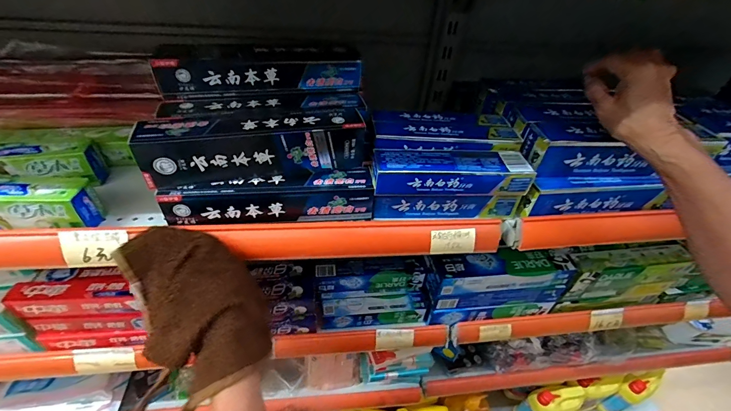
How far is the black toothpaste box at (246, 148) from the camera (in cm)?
36.8
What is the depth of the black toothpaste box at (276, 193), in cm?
37.8
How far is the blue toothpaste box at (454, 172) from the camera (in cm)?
39.2
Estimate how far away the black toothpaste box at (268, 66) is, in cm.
40.1
